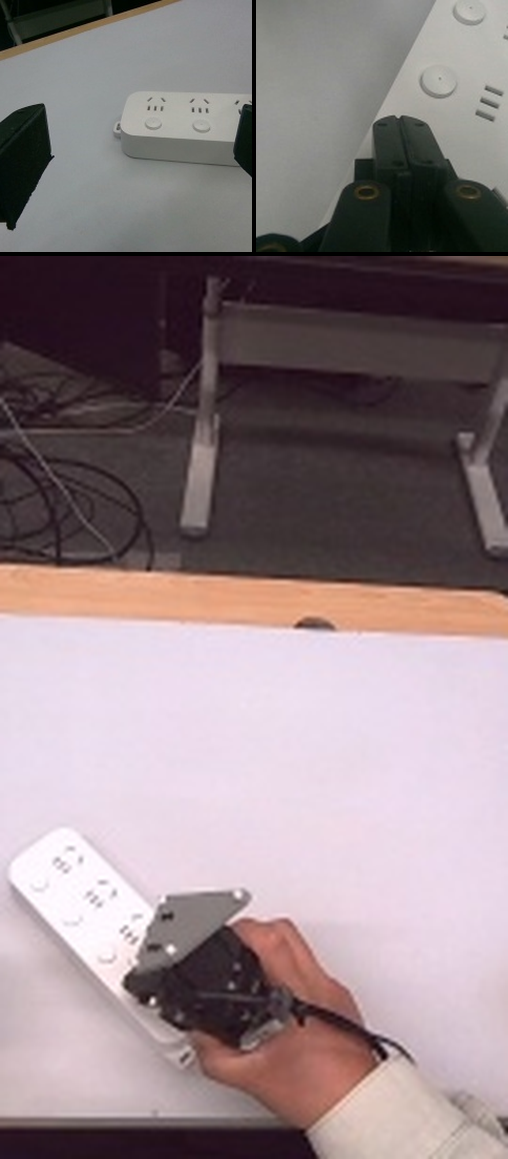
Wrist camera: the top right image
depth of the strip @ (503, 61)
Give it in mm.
137
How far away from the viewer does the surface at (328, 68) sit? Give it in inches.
6.5
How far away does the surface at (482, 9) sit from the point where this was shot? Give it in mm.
146
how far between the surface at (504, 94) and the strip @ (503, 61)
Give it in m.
0.017
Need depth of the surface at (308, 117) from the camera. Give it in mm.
152
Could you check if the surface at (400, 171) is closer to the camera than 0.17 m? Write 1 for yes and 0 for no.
1
